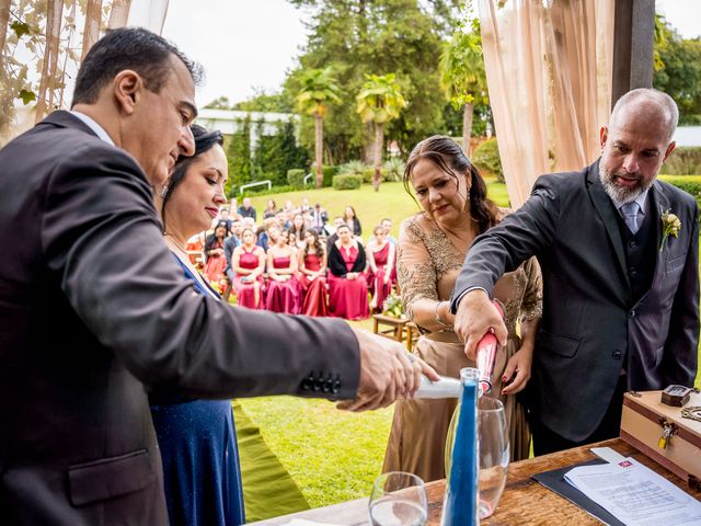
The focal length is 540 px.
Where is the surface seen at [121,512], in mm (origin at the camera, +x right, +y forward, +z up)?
(-406, 964, -441)

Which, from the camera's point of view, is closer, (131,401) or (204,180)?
(131,401)

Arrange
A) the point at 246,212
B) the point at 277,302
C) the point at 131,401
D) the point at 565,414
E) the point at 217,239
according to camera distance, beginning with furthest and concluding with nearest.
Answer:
1. the point at 246,212
2. the point at 217,239
3. the point at 277,302
4. the point at 565,414
5. the point at 131,401

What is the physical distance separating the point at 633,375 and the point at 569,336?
0.24 m

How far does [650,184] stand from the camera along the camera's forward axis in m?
1.90

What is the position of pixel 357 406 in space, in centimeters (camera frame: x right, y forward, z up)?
(1, 97, -25)

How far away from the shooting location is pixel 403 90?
30.3 meters

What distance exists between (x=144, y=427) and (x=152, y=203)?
0.43 m

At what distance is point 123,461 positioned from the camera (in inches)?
37.9

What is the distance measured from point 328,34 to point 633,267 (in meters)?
34.0

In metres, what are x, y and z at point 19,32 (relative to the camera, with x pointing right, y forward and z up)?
(-1.12, 1.83, 0.78)

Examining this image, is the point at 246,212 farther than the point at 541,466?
Yes

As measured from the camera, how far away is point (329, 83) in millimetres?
27984

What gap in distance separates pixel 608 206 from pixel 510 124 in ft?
4.29

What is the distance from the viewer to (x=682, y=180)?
11297mm

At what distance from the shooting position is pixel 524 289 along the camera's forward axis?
89.1 inches

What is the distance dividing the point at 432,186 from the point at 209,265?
801cm

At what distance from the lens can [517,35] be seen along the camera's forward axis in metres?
2.96

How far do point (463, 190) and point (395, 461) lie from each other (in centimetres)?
119

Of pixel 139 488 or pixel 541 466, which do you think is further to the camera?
pixel 541 466

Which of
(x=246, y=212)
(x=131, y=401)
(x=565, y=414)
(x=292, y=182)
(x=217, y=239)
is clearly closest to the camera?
(x=131, y=401)

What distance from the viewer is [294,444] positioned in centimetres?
441

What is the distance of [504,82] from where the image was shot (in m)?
3.05
